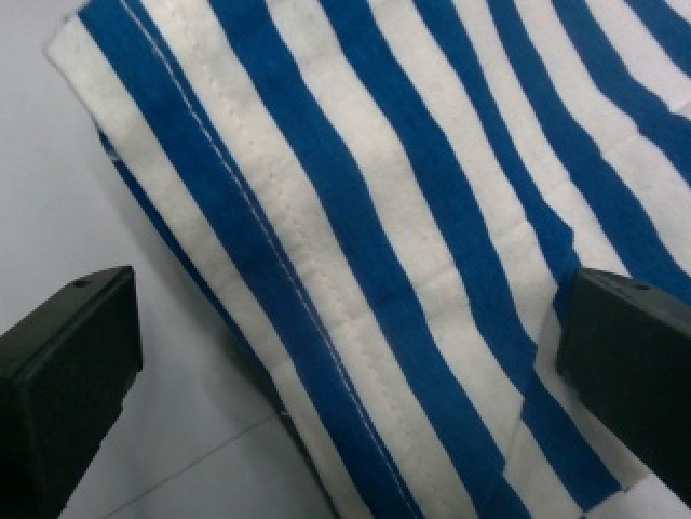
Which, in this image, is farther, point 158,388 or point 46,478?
point 158,388

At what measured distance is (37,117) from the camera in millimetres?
125

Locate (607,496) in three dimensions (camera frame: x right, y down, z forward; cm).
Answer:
(4.6, 4.1, 8.6)

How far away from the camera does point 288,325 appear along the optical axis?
8.8 centimetres

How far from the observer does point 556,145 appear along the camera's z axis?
0.343 feet

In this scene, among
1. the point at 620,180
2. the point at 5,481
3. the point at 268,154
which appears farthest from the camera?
the point at 620,180

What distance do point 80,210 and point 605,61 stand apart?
0.13 meters

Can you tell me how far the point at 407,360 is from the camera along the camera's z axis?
9.1cm

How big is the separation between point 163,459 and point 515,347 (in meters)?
0.08

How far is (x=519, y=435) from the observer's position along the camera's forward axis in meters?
0.09

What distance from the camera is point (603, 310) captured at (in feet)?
0.25

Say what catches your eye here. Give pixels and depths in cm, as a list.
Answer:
- stitched hem (279, 260): 8.3 cm

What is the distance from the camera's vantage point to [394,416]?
0.09 m

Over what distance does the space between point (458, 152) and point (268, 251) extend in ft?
0.13

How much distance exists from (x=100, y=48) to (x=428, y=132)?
5.7 centimetres

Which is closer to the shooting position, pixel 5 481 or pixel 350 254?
pixel 5 481

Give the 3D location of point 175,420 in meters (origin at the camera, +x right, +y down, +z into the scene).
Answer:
(-0.040, 0.038, 0.108)

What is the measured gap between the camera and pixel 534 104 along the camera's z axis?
0.10 meters
